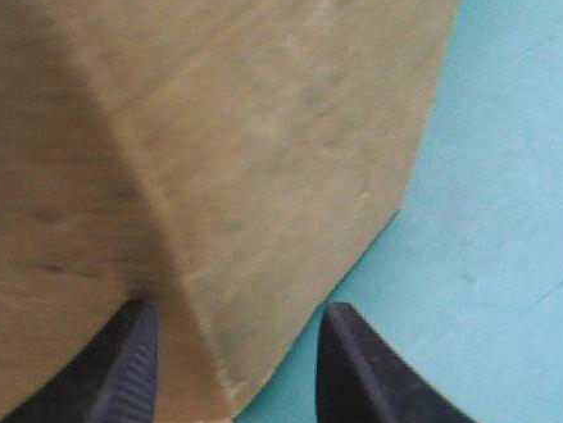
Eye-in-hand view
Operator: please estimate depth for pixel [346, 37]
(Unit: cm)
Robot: 12.2cm, roughly.
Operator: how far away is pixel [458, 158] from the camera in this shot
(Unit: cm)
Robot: I'd estimate 24.9cm.
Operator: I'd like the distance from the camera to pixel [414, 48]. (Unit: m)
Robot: Estimated at 0.159m.
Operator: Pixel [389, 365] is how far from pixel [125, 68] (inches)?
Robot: Looks like 2.2in.
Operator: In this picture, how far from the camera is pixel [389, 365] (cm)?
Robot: Pixel [389, 365] sits about 9.7cm away.
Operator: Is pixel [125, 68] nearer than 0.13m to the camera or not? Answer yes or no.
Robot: Yes
